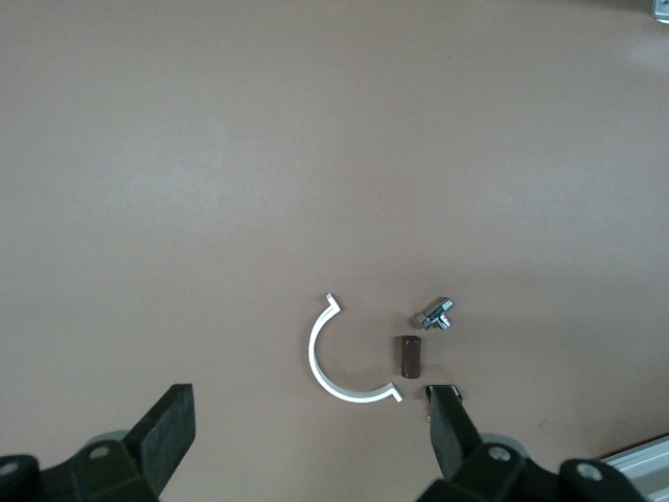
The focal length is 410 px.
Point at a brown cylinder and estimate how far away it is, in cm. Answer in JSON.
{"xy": [410, 342], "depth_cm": 62.0}
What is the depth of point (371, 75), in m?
0.602
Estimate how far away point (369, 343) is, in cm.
64.0
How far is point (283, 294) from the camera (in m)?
0.629
